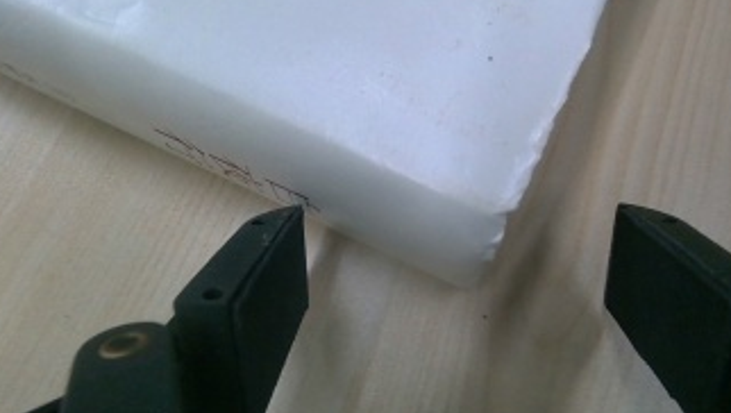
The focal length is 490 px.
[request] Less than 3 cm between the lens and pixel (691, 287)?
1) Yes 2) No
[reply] 2) No
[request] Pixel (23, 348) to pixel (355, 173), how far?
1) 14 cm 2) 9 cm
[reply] 2) 9 cm
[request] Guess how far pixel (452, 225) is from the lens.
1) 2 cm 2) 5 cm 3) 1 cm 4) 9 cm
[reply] 4) 9 cm
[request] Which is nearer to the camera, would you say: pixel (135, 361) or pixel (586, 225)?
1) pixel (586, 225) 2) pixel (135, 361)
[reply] 2) pixel (135, 361)
